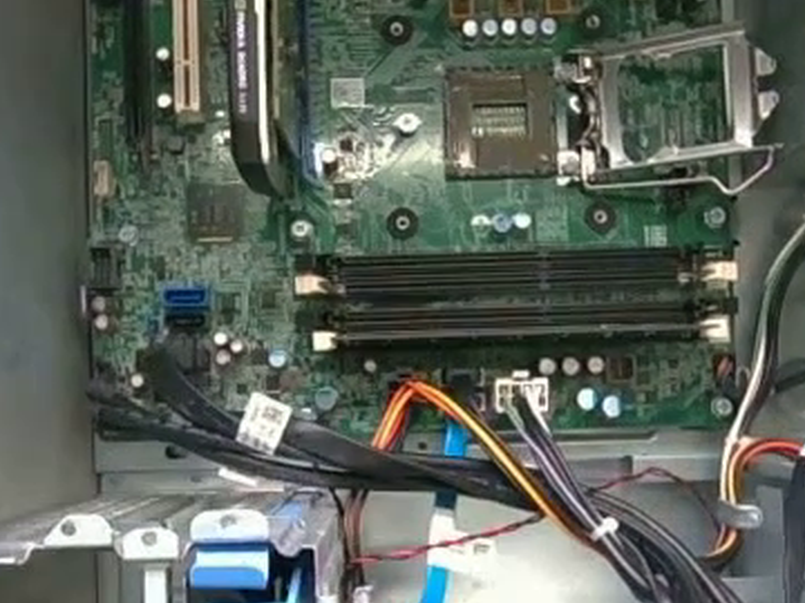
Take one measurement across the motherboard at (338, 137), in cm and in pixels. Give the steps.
Actual size ≈ 24.6 cm
Opposite edges: (92, 137), (752, 137)
Apparent size = 752 - 92 = 660 px
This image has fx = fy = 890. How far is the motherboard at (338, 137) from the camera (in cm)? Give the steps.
Depth = focal length × actual size / apparent size = 890 × 24.6 / 660 = 33.2 cm
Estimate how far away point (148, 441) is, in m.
0.350
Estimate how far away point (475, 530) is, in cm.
30.9
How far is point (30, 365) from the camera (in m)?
0.282
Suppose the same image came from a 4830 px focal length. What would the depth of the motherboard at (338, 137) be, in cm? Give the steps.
Depth = focal length × actual size / apparent size = 4830 × 24.6 / 660 = 180.0 cm
